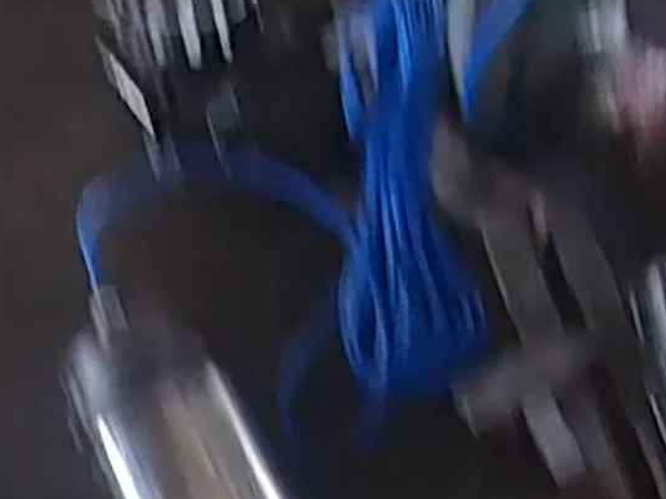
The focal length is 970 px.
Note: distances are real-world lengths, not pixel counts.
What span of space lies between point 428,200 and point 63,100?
34.0 centimetres

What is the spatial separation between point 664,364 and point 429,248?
0.648 feet

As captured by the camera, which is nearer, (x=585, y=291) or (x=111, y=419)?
(x=111, y=419)

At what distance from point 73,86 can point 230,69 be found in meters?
0.139

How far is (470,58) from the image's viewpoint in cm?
73.9

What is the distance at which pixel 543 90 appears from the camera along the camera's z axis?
0.795m

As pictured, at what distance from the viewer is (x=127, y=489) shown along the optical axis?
25.32 inches

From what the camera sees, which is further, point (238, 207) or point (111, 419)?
point (238, 207)

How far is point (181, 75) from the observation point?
88.0cm

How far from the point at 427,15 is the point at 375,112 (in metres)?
0.093

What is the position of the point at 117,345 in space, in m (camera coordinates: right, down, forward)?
(-0.152, 0.068, 0.690)

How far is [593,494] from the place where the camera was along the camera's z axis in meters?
0.696

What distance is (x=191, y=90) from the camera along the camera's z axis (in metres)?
0.880

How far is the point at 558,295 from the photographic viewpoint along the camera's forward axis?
2.643ft

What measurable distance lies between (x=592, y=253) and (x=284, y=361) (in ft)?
0.888

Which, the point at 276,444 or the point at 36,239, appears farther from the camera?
the point at 36,239

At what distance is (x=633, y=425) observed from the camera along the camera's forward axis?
742mm

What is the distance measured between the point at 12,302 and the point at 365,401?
0.329 meters

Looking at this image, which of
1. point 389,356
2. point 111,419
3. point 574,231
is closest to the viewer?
point 111,419

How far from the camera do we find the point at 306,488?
0.742 meters

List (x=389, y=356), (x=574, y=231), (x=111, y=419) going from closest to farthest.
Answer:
(x=111, y=419) < (x=389, y=356) < (x=574, y=231)

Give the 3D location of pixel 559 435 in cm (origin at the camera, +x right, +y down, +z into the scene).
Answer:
(16.6, 13.7, 71.2)

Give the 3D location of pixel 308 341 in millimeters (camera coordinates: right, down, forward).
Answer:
(-19, 74, 774)
